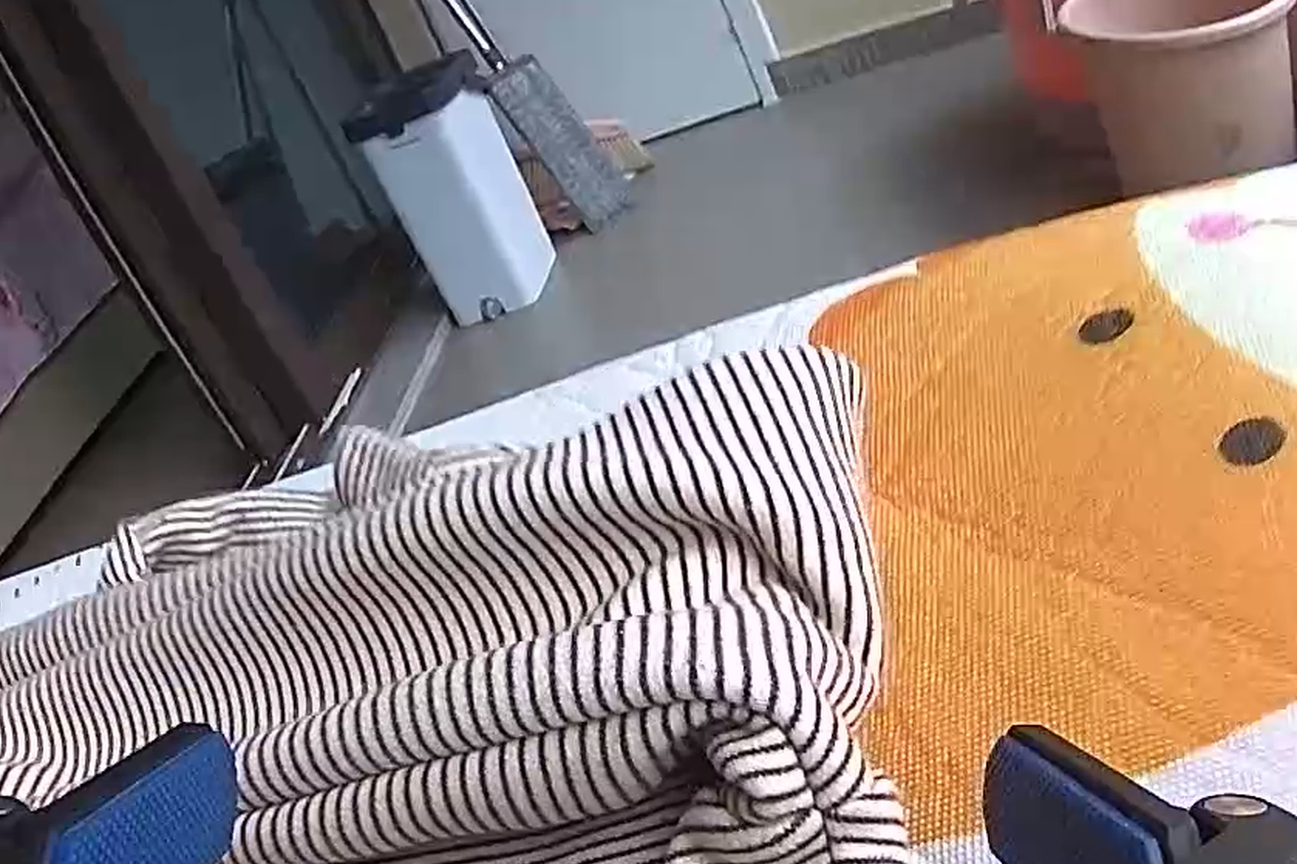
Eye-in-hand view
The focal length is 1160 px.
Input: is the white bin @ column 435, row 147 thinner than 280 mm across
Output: yep
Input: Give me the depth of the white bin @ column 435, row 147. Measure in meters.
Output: 1.724 m
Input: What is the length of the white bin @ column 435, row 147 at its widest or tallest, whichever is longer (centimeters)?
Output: 41.8 cm
